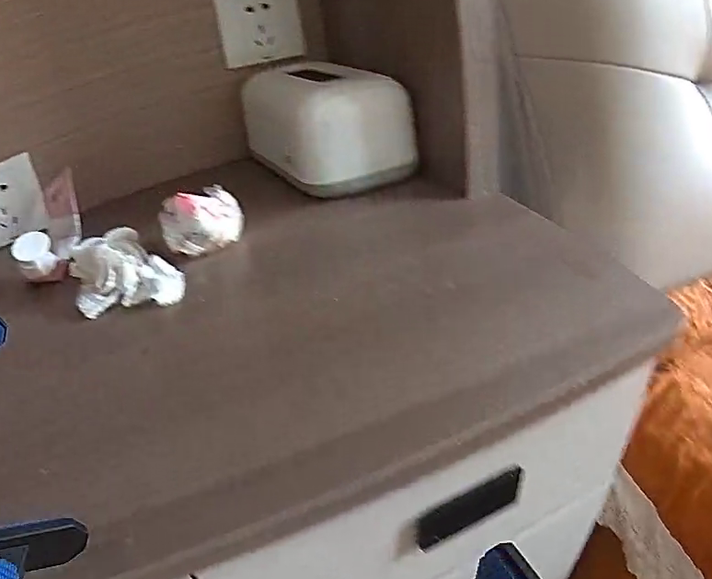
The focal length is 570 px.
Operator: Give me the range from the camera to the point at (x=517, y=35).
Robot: ~56.8 centimetres
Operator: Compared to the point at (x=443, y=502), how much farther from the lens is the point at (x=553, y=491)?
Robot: ~6.6 centimetres
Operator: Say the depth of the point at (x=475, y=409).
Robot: ~25.8 centimetres
